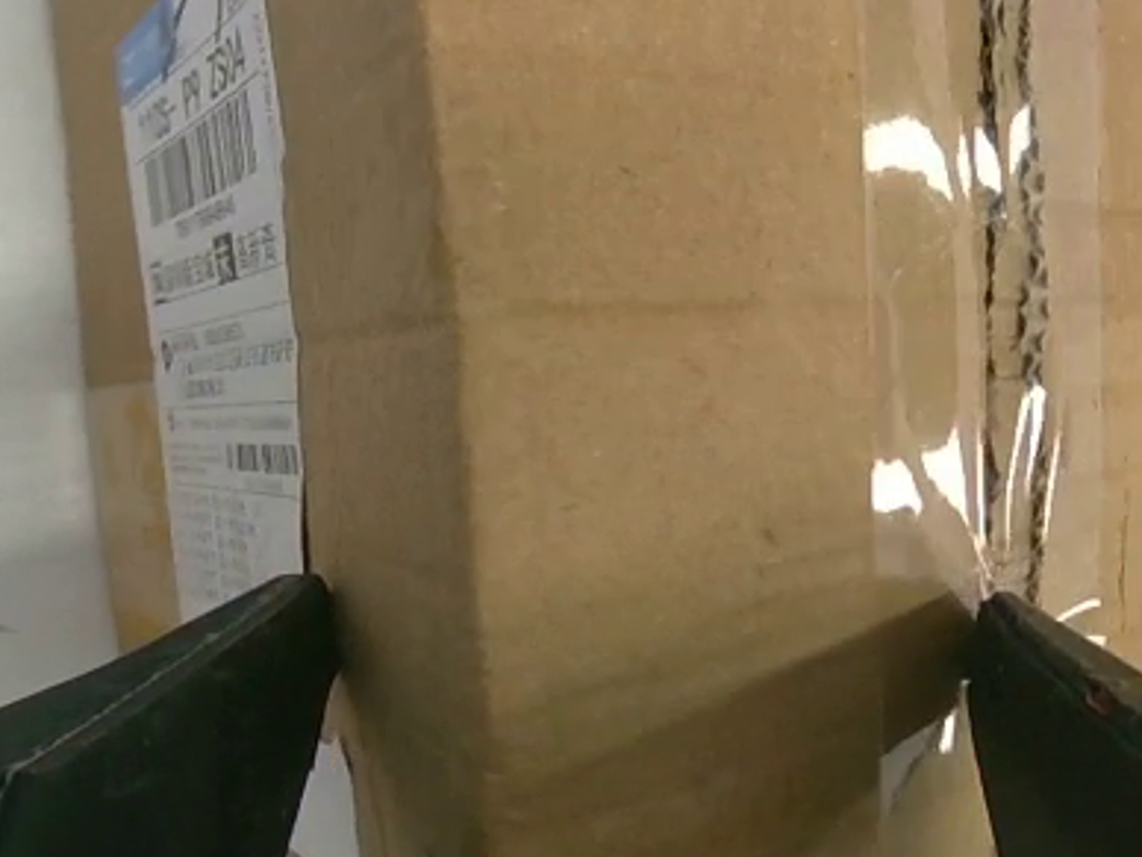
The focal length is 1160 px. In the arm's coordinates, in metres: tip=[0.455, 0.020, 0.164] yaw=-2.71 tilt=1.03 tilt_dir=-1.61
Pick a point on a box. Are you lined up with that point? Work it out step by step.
Box: at (752, 136)
Going straight down, the gripper lands at: (643, 614)
Gap right in the picture ≈ -0.008 m (measured parallel to the ground, though from here the point appears right of the landing spot)
Gap up in the picture ≈ 0.053 m
Picture right, in the arm's axes = (cos(yaw), sin(yaw)) = (cos(-2.71), sin(-2.71)) = (-0.908, -0.418)
Picture up, in the arm's axes = (-sin(yaw), cos(yaw)) = (0.418, -0.908)
Move = gap right × picture right + gap up × picture up = -0.008 × (-0.908, -0.418) + 0.053 × (0.418, -0.908) = (0.029, -0.045) m
Goal = tip + move = (0.455, 0.020) + (0.029, -0.045) = (0.484, -0.025) m
Length of the move = √(0.029² + (-0.045)²) = 0.054 m
Lined up (within 0.02 m)? 0.054 ≥ 0.02, so no
